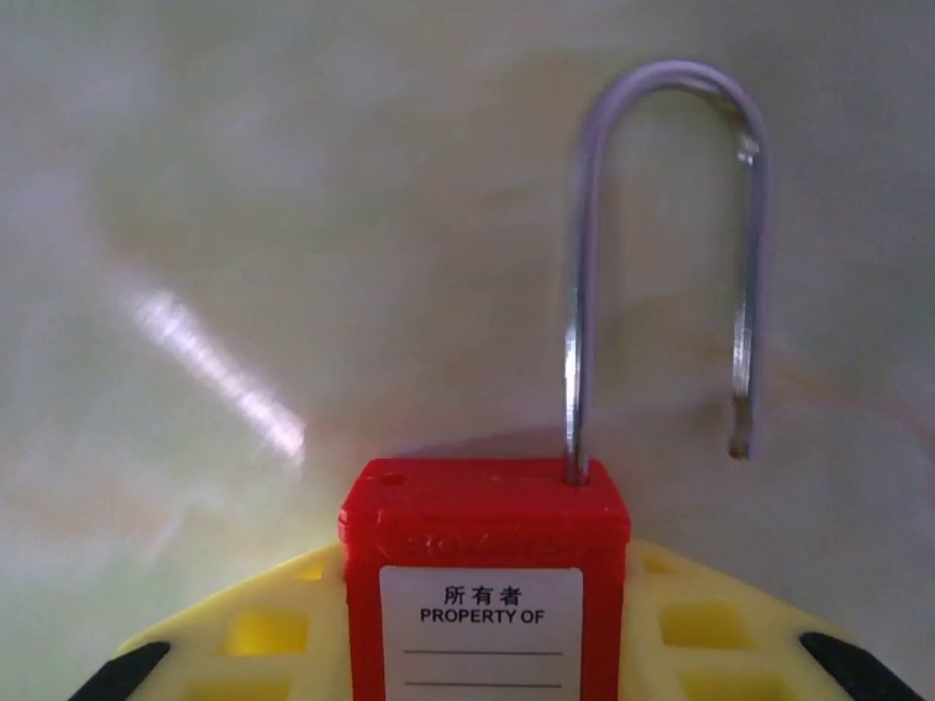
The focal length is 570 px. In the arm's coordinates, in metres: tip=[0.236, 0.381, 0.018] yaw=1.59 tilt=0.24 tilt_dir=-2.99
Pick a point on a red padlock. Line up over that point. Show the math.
Red padlock: at (482, 542)
Spot straight below the gripper: (482, 559)
Gap right in the image ≈ 0.000 m
Gap up in the image ≈ 0.016 m
Image right, in the arm's axes = (cos(yaw), sin(yaw)) = (cos(1.59), sin(1.59)) = (-0.019, 1.000)
Image up, in the arm's axes = (-sin(yaw), cos(yaw)) = (-1.000, -0.019)
Move = gap right × image right + gap up × image up = 0.000 × (-0.019, 1.000) + 0.016 × (-1.000, -0.019) = (-0.016, 0.000) m
Target = tip + move = (0.236, 0.381) + (-0.016, 0.000) = (0.220, 0.381) m
Length of the move = √((-0.016)² + 0.000²) = 0.016 m
Lined up before moving (within 0.02 m)? 0.016 < 0.02, so yes
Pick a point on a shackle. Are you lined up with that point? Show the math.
Shackle: at (672, 81)
Spot straight below the gripper: (482, 559)
Gap right in the image ≈ 0.027 m
Gap up in the image ≈ 0.075 m
Image right, in the arm's axes = (cos(yaw), sin(yaw)) = (cos(1.59), sin(1.59)) = (-0.019, 1.000)
Image up, in the arm's axes = (-sin(yaw), cos(yaw)) = (-1.000, -0.019)
Move = gap right × image right + gap up × image up = 0.027 × (-0.019, 1.000) + 0.075 × (-1.000, -0.019) = (-0.076, 0.026) m
Target = tip + move = (0.236, 0.381) + (-0.076, 0.026) = (0.160, 0.407) m
Length of the move = √((-0.076)² + 0.026²) = 0.080 m
Lined up (within 0.02 m)? 0.080 ≥ 0.02, so no
